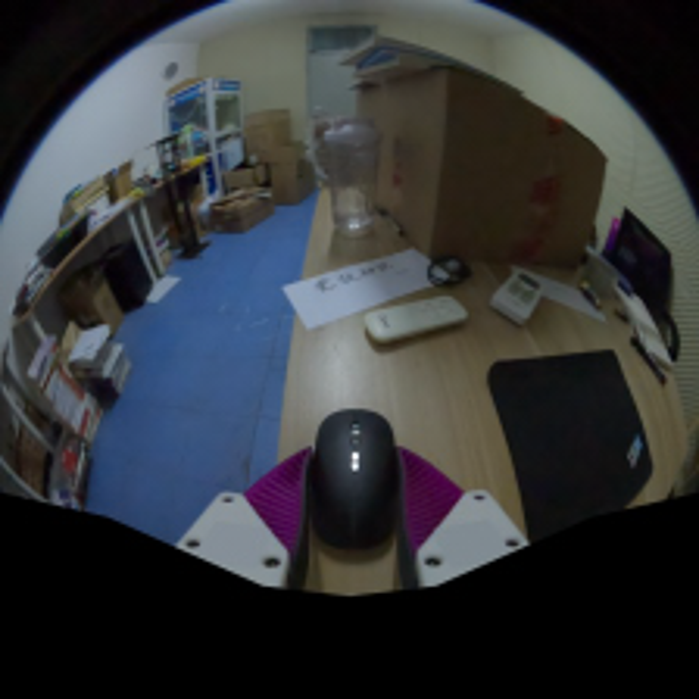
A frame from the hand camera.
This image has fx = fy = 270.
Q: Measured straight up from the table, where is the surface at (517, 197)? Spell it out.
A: thirteen centimetres
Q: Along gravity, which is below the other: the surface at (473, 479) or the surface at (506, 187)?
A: the surface at (473, 479)
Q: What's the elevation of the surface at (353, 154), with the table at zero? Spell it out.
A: fifteen centimetres
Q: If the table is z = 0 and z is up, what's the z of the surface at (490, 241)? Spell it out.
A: four centimetres
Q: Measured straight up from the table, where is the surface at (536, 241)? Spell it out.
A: five centimetres
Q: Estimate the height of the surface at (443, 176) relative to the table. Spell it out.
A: fourteen centimetres
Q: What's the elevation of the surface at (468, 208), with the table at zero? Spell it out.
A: nine centimetres
